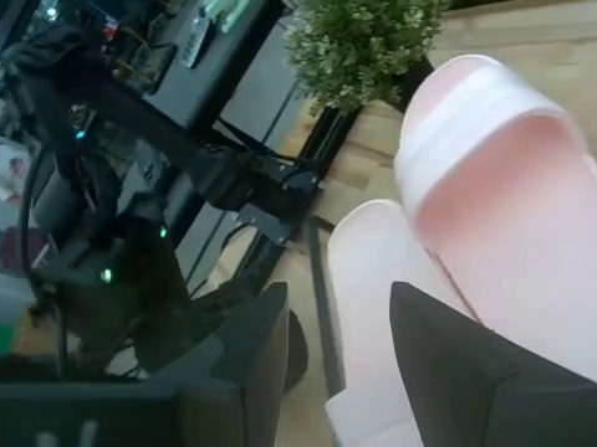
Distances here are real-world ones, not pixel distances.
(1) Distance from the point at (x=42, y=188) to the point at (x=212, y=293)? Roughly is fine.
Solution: 200 millimeters
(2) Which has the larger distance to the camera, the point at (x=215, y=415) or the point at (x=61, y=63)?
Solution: the point at (x=61, y=63)
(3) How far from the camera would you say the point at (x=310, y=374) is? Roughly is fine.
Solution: 514 millimeters
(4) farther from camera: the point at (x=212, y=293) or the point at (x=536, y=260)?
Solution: the point at (x=212, y=293)
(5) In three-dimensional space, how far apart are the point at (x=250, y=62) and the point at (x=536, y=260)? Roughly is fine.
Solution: 797 millimeters
